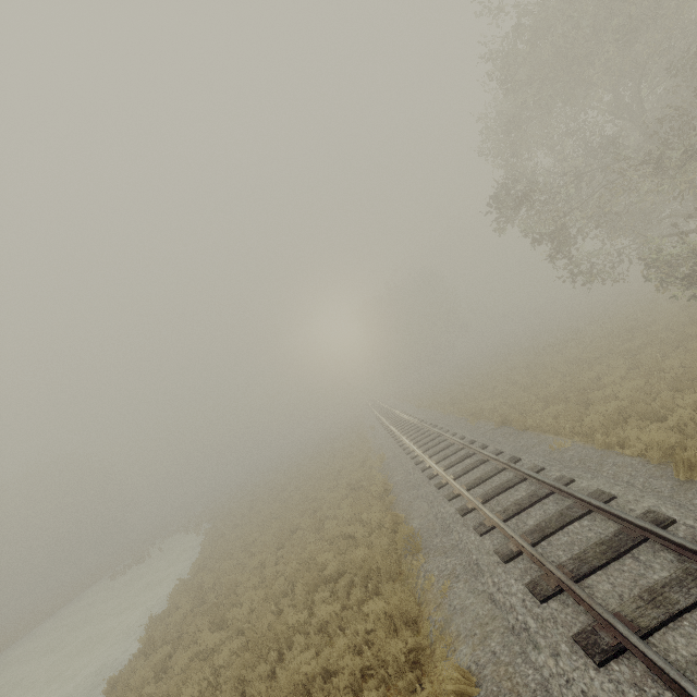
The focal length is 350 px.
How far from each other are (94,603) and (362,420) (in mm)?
30794

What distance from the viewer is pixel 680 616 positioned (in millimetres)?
4133

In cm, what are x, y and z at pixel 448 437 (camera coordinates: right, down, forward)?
(462, 412, 1617)

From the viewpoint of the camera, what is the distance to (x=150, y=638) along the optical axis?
1223 cm

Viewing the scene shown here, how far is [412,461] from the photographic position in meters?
16.0

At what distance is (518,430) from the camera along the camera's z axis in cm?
1330

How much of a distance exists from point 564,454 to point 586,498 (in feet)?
10.5

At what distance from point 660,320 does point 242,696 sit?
2165cm

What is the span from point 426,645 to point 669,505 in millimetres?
4813

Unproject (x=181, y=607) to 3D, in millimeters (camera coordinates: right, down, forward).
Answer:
(-7072, 10941, 14742)

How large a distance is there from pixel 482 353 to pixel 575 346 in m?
27.3

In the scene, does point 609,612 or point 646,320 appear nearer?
point 609,612

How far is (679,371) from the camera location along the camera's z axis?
1107cm

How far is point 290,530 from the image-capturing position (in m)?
17.2

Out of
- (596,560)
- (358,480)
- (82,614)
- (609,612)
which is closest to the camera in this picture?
(609,612)

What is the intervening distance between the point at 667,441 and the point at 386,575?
23.3 ft

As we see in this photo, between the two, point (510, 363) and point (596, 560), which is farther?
point (510, 363)

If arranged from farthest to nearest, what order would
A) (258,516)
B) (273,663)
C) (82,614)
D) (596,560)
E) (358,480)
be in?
1. (82,614)
2. (258,516)
3. (358,480)
4. (273,663)
5. (596,560)

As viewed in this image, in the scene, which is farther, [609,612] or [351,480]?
[351,480]

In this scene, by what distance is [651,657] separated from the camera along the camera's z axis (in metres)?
3.68

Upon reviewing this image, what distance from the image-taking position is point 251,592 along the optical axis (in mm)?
11742

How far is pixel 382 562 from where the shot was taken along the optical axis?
9055 mm
